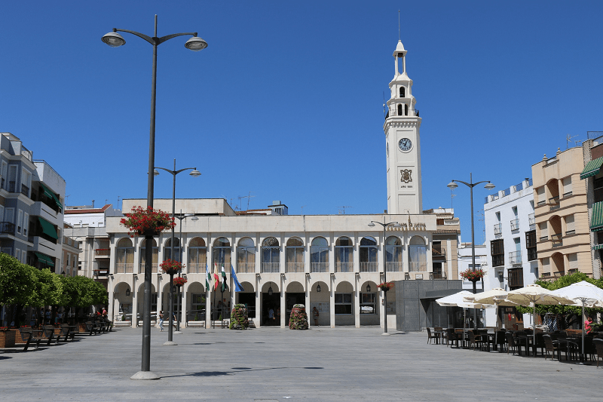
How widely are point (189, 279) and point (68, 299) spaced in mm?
19302

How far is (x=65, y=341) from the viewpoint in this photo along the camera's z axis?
98.5 ft

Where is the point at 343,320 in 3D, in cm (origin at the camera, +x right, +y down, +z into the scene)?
(379, 1087, 5591)

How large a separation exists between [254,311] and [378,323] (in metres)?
11.5

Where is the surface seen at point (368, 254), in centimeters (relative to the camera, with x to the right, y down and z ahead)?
(599, 480, 5531)

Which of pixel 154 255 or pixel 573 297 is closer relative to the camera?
pixel 573 297

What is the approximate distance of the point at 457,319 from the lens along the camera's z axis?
43.4 meters

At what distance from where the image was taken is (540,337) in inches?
891

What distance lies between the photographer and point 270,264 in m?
55.3

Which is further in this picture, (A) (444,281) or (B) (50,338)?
(A) (444,281)

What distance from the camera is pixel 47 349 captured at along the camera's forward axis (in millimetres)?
24703

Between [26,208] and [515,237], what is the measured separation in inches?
1724

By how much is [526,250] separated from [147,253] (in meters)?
49.8

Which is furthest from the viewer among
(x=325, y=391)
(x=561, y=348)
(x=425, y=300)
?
(x=425, y=300)

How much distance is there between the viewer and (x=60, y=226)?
188 ft

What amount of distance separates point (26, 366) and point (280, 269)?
124ft

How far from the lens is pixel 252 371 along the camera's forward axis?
16109mm

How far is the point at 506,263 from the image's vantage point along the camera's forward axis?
60.9m

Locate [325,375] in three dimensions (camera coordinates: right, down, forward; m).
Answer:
(0.61, 4.35, 15.41)

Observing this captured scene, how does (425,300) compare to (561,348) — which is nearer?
(561,348)

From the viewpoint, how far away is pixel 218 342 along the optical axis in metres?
30.5

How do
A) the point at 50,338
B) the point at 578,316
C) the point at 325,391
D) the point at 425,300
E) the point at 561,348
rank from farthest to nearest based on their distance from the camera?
the point at 425,300
the point at 578,316
the point at 50,338
the point at 561,348
the point at 325,391

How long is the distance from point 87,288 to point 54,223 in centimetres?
1300
